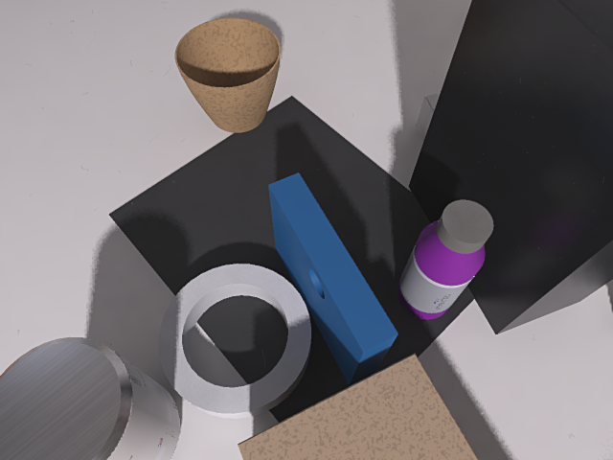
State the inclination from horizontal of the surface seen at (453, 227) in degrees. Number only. 0
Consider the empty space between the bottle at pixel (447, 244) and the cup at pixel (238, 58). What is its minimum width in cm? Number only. 18.8
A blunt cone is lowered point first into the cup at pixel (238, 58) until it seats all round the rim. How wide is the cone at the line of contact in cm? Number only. 9.0
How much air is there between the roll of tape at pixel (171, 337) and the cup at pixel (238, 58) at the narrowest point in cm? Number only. 14.3
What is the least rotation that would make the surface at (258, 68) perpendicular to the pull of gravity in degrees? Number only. 74
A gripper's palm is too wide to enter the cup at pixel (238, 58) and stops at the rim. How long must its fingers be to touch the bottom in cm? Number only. 7.1
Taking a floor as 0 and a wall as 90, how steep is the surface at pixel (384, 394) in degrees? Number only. 0
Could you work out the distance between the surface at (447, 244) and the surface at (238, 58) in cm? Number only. 29.6
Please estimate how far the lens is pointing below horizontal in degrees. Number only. 60
